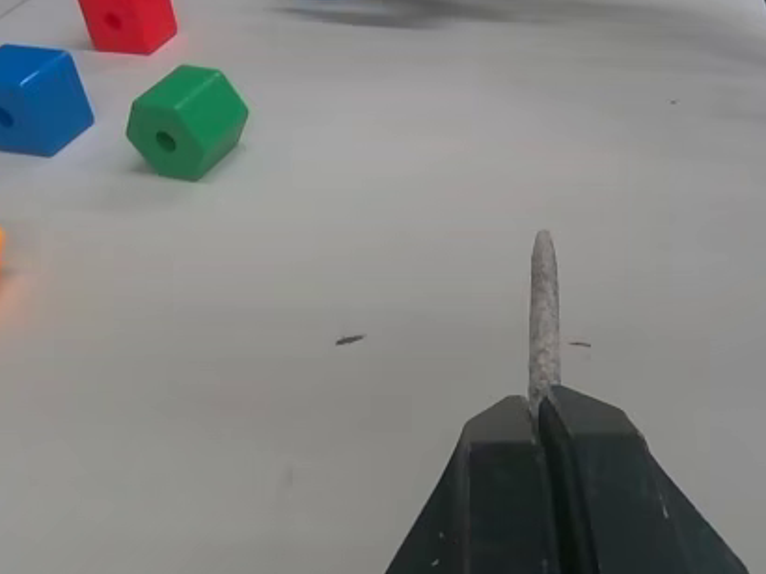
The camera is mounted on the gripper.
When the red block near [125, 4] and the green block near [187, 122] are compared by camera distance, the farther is the red block.
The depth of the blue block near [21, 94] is 255 millimetres.
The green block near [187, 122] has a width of 38 millimetres.
